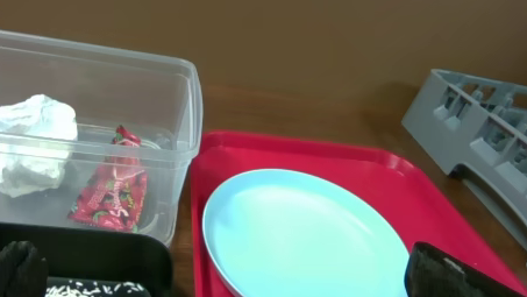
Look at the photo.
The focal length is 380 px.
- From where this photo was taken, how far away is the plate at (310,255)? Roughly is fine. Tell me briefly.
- 34 centimeters from the camera.
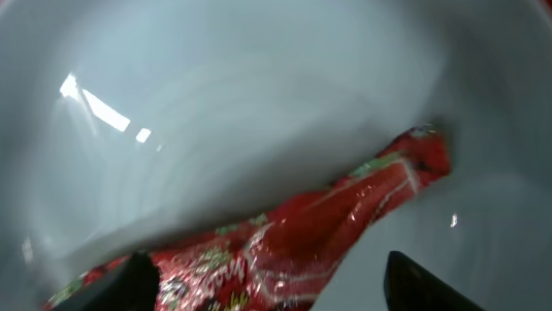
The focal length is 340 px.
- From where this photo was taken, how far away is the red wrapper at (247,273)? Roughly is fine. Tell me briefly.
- 10 centimeters from the camera.
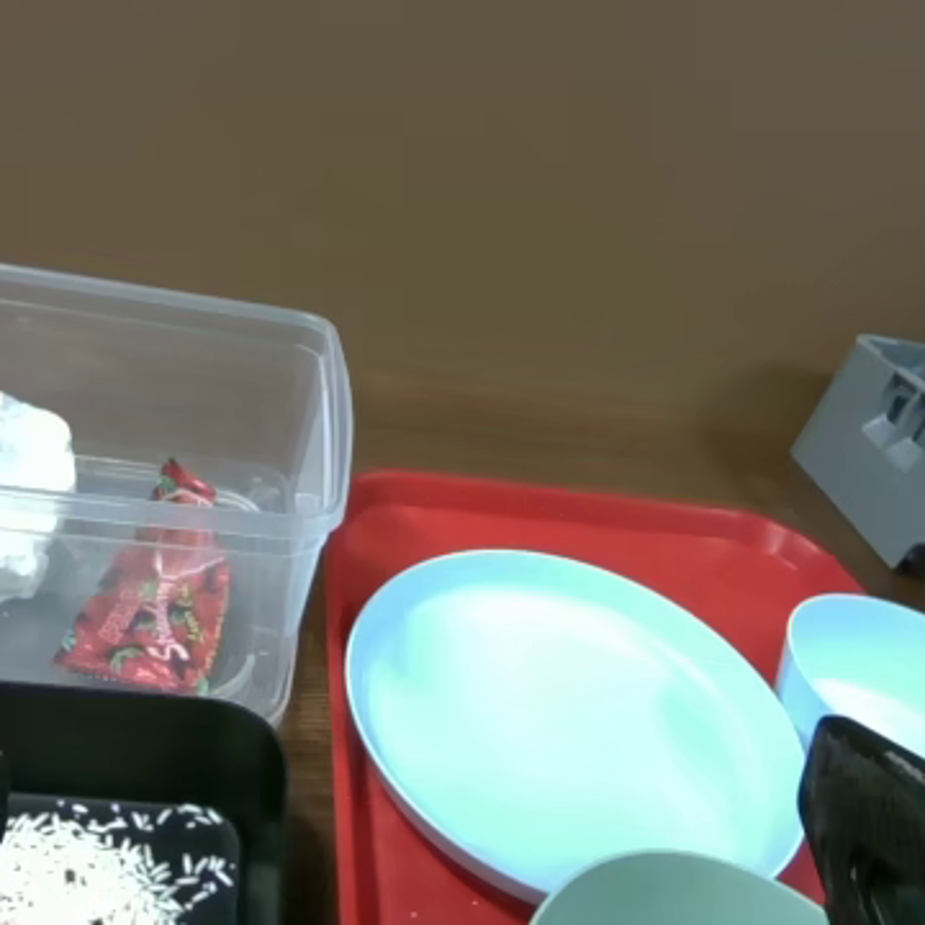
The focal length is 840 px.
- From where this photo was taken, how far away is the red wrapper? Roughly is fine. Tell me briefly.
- 32 centimeters from the camera.
